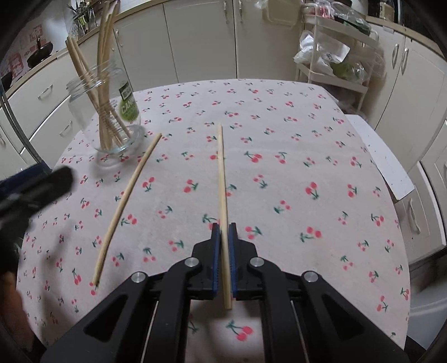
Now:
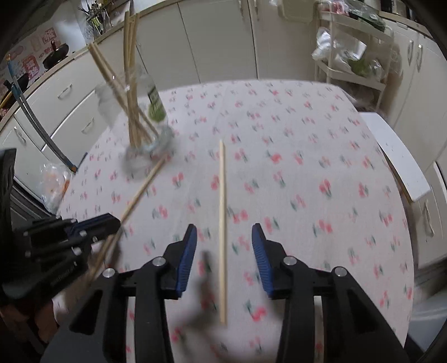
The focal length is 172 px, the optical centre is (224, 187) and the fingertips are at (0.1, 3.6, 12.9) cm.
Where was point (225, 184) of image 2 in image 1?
[200, 188]
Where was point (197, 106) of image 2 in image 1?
[172, 105]
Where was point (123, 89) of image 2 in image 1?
[94, 84]
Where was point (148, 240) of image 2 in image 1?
[115, 251]
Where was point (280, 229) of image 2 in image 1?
[263, 236]
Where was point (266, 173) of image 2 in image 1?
[245, 175]
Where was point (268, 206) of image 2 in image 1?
[248, 210]
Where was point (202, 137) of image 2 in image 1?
[177, 138]
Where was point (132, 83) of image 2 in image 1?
[103, 78]
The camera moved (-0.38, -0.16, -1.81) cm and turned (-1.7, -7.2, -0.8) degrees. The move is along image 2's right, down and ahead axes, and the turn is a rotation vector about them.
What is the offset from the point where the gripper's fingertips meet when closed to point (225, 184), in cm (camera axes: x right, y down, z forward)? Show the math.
Match in image 1: (200, 188)
Lens distortion: small
With the camera's turn undone = (200, 188) rotated by (1.7, 7.2, 0.8) degrees = (222, 183)
Shift in x = 222 − 225 = -3 px, too small to triangulate
Depth by eye ≈ 17.7 cm
Right of the camera = (x − centre x) × depth ÷ focal length = (225 − 224) × 17.7 ÷ 172 = 0.1 cm
Down from the camera = (y − centre y) × depth ÷ focal length = (184 − 187) × 17.7 ÷ 172 = -0.3 cm
From the fingertips = (right, down, depth) − fingertips = (0.1, -0.3, 17.7) − (0.1, 3.6, 12.9) = (0.0, -3.9, 4.8) cm
If I closed now, would that point be between the fingertips? no
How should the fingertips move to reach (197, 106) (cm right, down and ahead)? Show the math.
Match in image 1: (172, 105)
Lens distortion: too large to triangulate
Depth by eye ≈ 27.3 cm
Right of the camera ≈ -4.7 cm
Down from the camera ≈ -14.0 cm
From the fingertips = (right, down, depth) − fingertips = (-4.7, -14.0, 27.3) − (0.1, 3.6, 12.9) = (-4.8, -17.6, 14.4) cm
If I closed now, would that point be between the fingertips? no
